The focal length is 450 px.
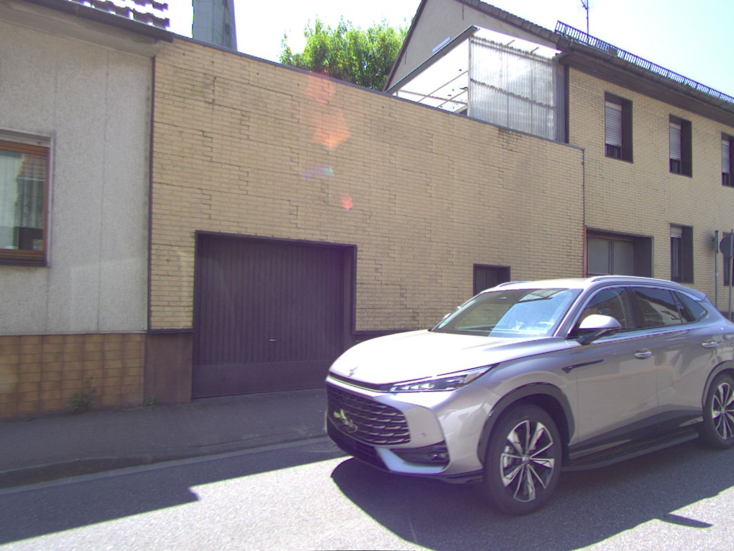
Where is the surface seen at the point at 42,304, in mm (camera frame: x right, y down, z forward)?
(-3617, 311, 5008)

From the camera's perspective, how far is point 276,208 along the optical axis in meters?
6.38

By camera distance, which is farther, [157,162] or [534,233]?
[534,233]

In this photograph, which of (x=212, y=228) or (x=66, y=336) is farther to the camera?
(x=212, y=228)

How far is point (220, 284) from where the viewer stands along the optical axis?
630 cm

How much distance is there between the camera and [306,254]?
7.02 metres

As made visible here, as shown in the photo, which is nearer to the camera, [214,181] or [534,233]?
[214,181]

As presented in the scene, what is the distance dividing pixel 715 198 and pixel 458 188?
9606 mm

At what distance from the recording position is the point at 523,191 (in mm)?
8875

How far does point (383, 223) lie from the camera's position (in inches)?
287

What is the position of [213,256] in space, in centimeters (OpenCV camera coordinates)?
(-216, -26, 631)

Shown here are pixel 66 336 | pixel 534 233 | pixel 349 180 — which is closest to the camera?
pixel 66 336

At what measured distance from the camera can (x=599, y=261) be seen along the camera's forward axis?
36.0ft

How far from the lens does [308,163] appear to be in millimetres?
6640

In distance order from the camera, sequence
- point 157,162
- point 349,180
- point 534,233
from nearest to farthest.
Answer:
point 157,162 → point 349,180 → point 534,233

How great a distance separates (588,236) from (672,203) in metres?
2.94

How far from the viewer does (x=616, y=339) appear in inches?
149

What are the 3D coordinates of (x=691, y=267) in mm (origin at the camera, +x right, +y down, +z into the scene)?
(8689, -221, 12162)

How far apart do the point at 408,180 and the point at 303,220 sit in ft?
6.62

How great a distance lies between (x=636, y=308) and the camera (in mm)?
4505

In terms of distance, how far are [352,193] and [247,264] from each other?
1.90 metres

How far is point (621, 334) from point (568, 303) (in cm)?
147

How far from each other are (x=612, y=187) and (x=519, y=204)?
3.34m
